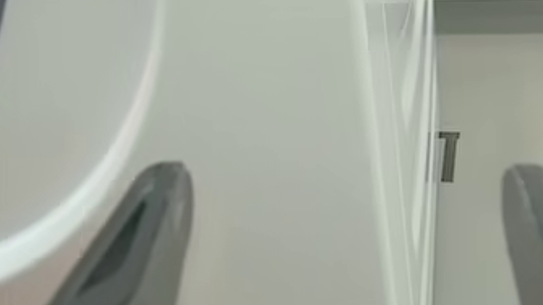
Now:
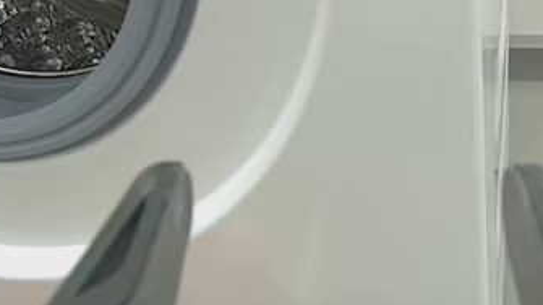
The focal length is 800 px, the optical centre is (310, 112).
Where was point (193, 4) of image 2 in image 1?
out of view
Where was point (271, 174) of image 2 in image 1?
[122, 184]
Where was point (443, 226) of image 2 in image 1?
[335, 237]
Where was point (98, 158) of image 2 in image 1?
out of view
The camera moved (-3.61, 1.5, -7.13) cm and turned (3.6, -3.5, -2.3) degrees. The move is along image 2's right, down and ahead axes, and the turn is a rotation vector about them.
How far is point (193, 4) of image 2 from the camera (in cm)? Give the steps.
In image 1: out of view, so can't triangulate
Depth by eye ~ 36.2 cm
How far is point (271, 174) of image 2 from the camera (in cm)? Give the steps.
In image 1: (122, 184)
Lens distortion: small
With the camera's turn undone = (122, 184) rotated by (-3.6, 3.5, 2.3) degrees = (168, 227)
Parallax in x = 168 - 271 = -103 px
Pixels from centre = 168 - 310 = -142 px
Depth = (focal length * move right - pixels from centre * move ahead) / parallax = (800 * (-3.61) - (-142) * (-7.13)) / (-103) = (-2888 - 1012.46) / (-103) = -3900.46 / (-103) = 37.9 cm
